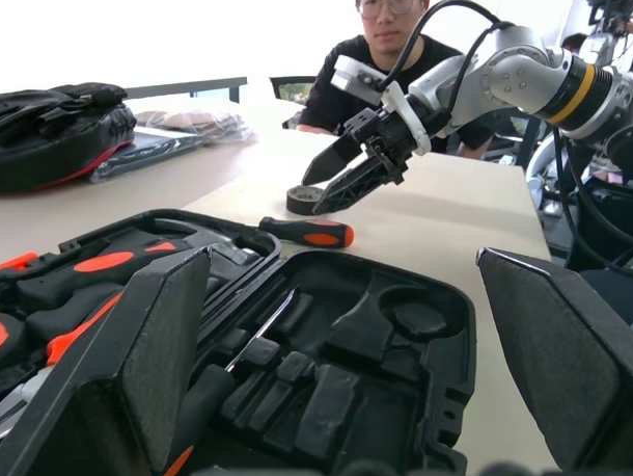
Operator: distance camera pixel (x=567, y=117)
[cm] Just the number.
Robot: 34.6
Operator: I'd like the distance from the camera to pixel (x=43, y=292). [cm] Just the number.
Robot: 24.9
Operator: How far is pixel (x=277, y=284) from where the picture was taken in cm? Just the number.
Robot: 28.9
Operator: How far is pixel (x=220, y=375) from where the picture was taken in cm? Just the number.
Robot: 20.7
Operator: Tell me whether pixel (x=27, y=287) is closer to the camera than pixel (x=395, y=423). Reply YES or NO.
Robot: NO
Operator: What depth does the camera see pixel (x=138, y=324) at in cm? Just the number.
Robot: 6.5
